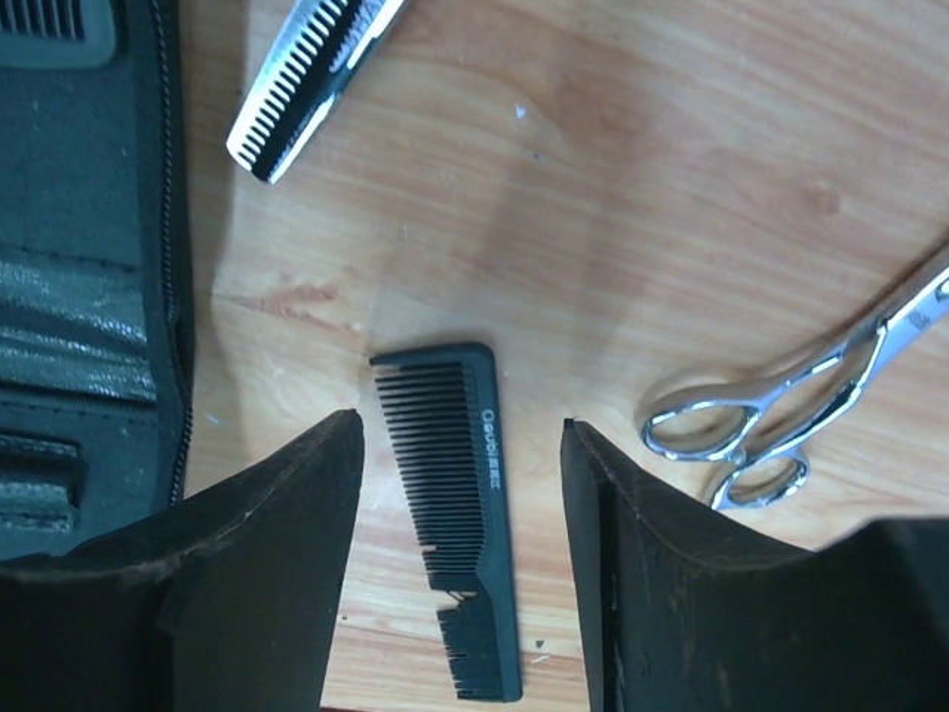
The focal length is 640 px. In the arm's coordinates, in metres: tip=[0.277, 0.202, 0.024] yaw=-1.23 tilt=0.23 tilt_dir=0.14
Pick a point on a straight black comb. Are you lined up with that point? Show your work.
Straight black comb: at (455, 490)
Spot straight below the gripper: (458, 404)
Error right in the picture ≈ -0.001 m
Error up in the picture ≈ -0.034 m
Picture right, in the arm's axes = (cos(yaw), sin(yaw)) = (cos(-1.23), sin(-1.23)) = (0.334, -0.942)
Picture up, in the arm's axes = (-sin(yaw), cos(yaw)) = (0.942, 0.334)
Move = error right × picture right + error up × picture up = -0.001 × (0.334, -0.942) + (-0.034) × (0.942, 0.334) = (-0.032, -0.010) m
Target = tip + move = (0.277, 0.202) + (-0.032, -0.010) = (0.245, 0.192) m
Length of the move = √((-0.032)² + (-0.010)²) = 0.034 m
Lined up (within 0.02 m)? 0.034 ≥ 0.02, so no
